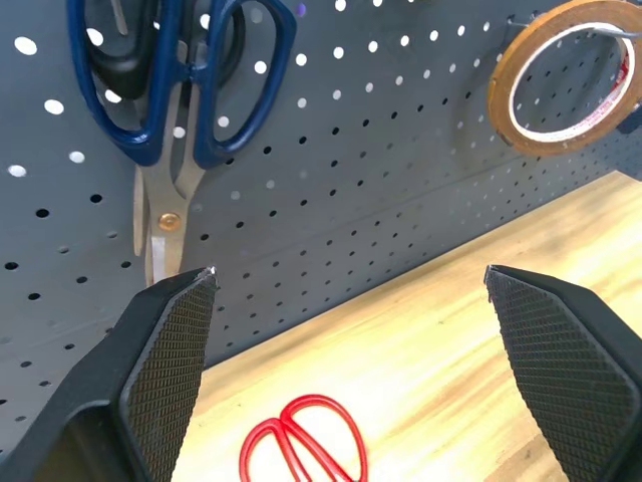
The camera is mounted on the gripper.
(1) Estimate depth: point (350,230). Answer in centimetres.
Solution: 33
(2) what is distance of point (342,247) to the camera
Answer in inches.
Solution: 13
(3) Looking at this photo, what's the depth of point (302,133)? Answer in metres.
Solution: 0.24
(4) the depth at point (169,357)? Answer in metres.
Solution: 0.07
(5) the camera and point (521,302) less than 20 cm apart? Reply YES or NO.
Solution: YES
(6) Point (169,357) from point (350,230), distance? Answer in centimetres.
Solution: 26
